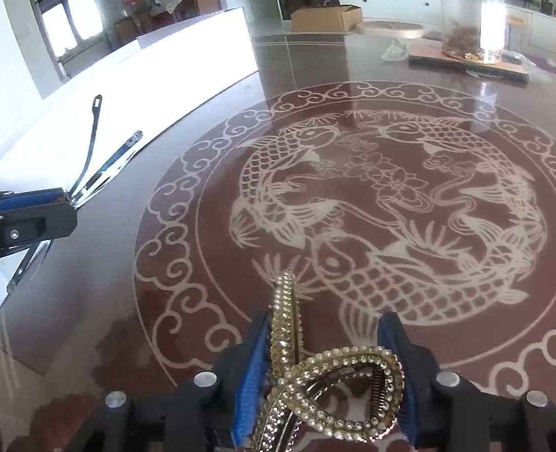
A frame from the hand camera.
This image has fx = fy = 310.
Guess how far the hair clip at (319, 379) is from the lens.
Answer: Looks like 3.6 in.
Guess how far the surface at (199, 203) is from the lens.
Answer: Looks like 8.6 in.
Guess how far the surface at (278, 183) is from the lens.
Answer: Looks like 8.3 in.
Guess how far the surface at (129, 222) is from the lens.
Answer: Looks like 9.1 in.
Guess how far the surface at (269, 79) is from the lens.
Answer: Looks like 14.3 in.
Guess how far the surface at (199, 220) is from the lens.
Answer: Looks like 8.1 in.
